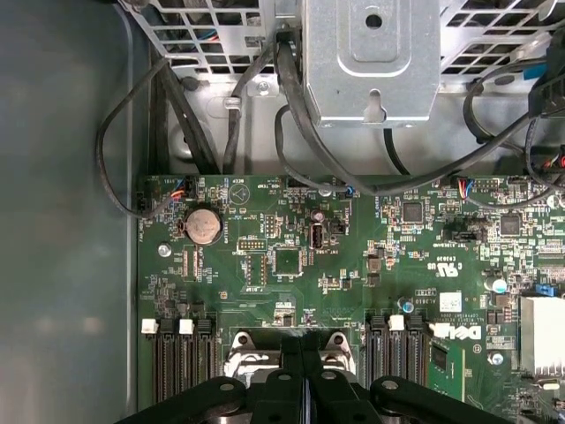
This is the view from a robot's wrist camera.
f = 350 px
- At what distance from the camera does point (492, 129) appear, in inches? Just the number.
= 8.7
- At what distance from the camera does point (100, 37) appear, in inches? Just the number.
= 6.6
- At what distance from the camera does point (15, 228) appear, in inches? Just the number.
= 4.6
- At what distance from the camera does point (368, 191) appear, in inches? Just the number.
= 7.3
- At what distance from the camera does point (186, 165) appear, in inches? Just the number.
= 8.8
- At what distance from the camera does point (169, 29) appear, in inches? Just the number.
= 6.5
